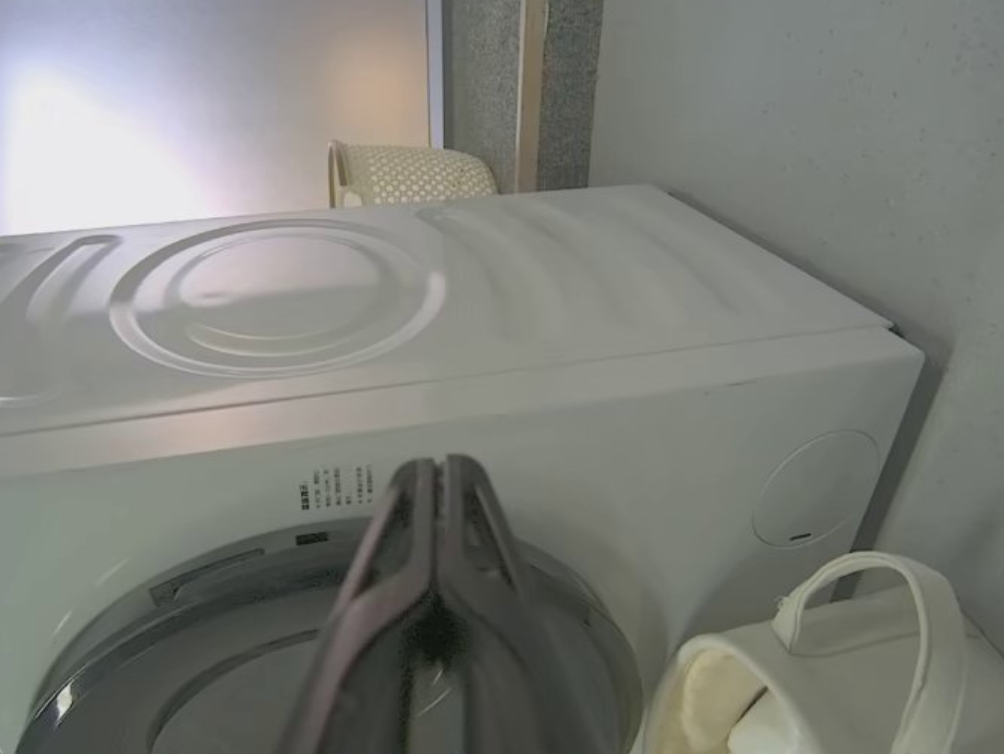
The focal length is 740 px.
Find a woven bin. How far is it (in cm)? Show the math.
Location: (400, 171)
Edges: (328, 174), (493, 174)
Apparent size = 493 - 328 = 165 px
Real size ≈ 26.7 cm
Distance = focal length * real size / apparent size = 740 * 26.7 / 165 = 119.7 cm
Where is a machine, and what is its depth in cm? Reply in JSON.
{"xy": [535, 333], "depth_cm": 56.2}
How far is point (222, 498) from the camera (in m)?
0.457
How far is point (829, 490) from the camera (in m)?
0.598
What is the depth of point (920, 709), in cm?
38.0
